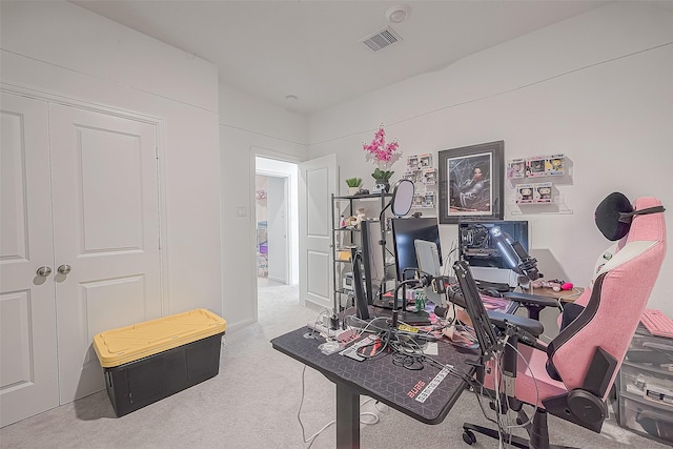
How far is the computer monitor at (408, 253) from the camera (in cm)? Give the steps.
Endpoints: (400, 218), (400, 280)
True span ≈ 35.0 cm
Span in pixels = 280 − 218 = 62 px
Focal length ≈ 270 px
Depth = focal length × true span / span in pixels = 270 × 35.0 / 62 = 152.4 cm
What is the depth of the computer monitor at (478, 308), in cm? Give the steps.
Endpoints: (459, 260), (492, 354)
True span ≈ 36.1 cm
Span in pixels = √((492 − 459)² + (354 − 260)²) = 100 px
Depth = focal length × true span / span in pixels = 270 × 36.1 / 100 = 97.5 cm
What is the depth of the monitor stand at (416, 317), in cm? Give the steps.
Endpoints: (398, 319), (431, 321)
True span ≈ 17.8 cm
Span in pixels = √((431 − 398)² + (321 − 319)²) = 33 px
Depth = focal length × true span / span in pixels = 270 × 17.8 / 33 = 145.6 cm
